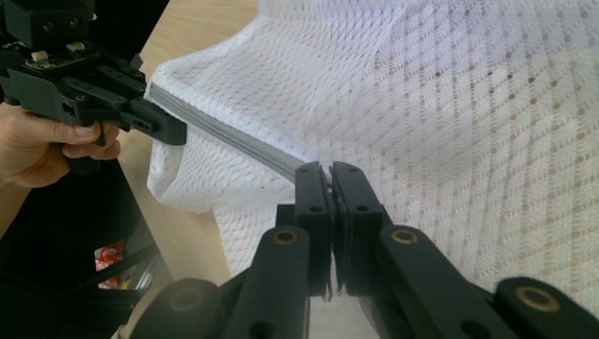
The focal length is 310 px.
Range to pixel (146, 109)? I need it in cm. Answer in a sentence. The camera sees pixel (146, 109) at a depth of 18.1 cm.
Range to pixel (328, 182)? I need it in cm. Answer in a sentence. The camera sees pixel (328, 182) at a depth of 10.2 cm.
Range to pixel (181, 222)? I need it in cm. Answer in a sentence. The camera sees pixel (181, 222) at a depth of 25.6 cm.
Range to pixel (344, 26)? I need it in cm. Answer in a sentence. The camera sees pixel (344, 26) at a depth of 18.7 cm.
